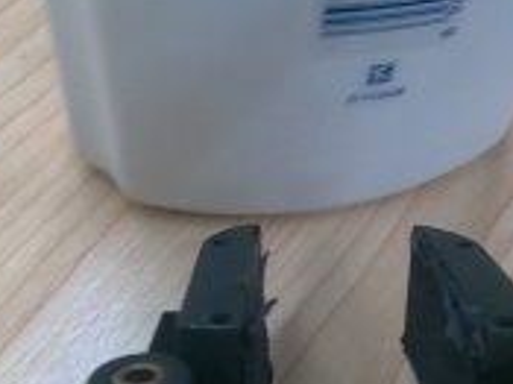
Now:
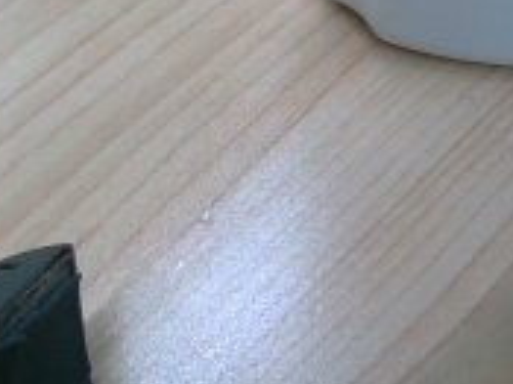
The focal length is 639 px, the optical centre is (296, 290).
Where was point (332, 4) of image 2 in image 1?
[89, 168]
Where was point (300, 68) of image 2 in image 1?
[61, 233]
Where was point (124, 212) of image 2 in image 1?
out of view
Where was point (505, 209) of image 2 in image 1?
hidden
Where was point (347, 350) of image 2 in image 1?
out of view
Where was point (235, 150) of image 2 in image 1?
out of view
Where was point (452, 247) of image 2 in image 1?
out of view
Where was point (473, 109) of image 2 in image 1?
hidden
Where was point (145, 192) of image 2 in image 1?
out of view
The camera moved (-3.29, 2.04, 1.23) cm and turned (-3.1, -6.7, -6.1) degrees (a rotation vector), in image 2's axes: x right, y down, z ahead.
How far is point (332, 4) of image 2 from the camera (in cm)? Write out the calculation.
Same point in image 1: (89, 168)
Lens distortion: small
Corrected for the turn = (89, 168) rotated by (3.1, 6.7, 6.1) degrees = (182, 119)
Shift in x = 182 - 332 = -150 px
Pixels from centre = 182 - 296 = -114 px
Depth = (focal length × move right - pixels from centre × move ahead) / shift = (639 × (-3.29) - (-114) × 1.23) / (-150) = (-2102.31 - (-140.22)) / (-150) = -1962.09 / (-150) = 13.1 cm
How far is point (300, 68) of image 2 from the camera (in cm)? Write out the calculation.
Same point in image 1: (61, 233)
Lens distortion: small
Corrected for the turn = (61, 233) rotated by (3.1, 6.7, 6.1) degrees = (150, 180)
Shift in x = 150 - 300 = -150 px
Pixels from centre = 150 - 296 = -146 px
Depth = (focal length × move right - pixels from centre × move ahead) / shift = (639 × (-3.29) - (-146) × 1.23) / (-150) = (-2102.31 - (-179.58)) / (-150) = -1922.73 / (-150) = 12.8 cm
